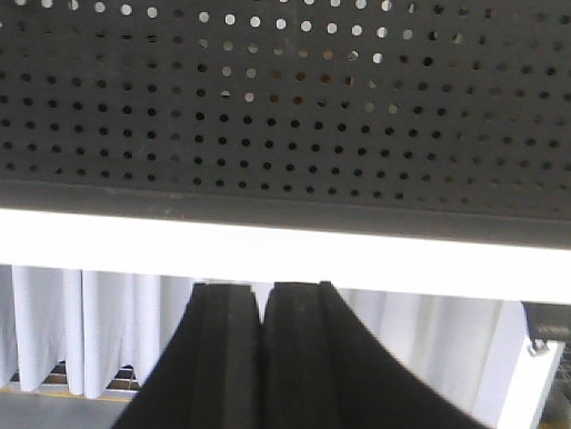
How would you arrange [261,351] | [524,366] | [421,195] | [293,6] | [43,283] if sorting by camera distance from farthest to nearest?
[43,283]
[524,366]
[421,195]
[293,6]
[261,351]

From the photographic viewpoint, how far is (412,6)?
33.4 cm

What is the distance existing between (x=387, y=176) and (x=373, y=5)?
11.5cm

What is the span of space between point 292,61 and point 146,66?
0.307 feet

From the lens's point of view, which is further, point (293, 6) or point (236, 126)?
point (236, 126)

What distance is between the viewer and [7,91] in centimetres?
34.6

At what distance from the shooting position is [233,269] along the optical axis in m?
0.385

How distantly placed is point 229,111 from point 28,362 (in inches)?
46.08

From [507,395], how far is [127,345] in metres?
0.881

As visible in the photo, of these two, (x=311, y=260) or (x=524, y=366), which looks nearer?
(x=311, y=260)

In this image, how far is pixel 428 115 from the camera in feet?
1.188

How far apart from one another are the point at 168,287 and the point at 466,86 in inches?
39.09

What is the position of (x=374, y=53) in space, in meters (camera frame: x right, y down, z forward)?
(0.056, -0.101, 0.343)

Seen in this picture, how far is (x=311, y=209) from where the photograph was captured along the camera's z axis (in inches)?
15.53

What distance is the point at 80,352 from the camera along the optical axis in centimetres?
129.0

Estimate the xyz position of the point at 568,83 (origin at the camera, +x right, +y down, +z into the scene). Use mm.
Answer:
(180, -84, 357)

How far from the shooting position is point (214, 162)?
14.74 inches

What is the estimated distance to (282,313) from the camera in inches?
3.99

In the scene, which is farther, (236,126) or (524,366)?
(524,366)

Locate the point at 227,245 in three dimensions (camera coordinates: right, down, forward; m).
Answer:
(-0.042, 0.022, 0.392)

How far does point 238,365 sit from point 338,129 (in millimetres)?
294

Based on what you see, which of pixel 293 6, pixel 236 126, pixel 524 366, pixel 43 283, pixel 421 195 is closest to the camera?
pixel 293 6

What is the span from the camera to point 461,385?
1.387 meters
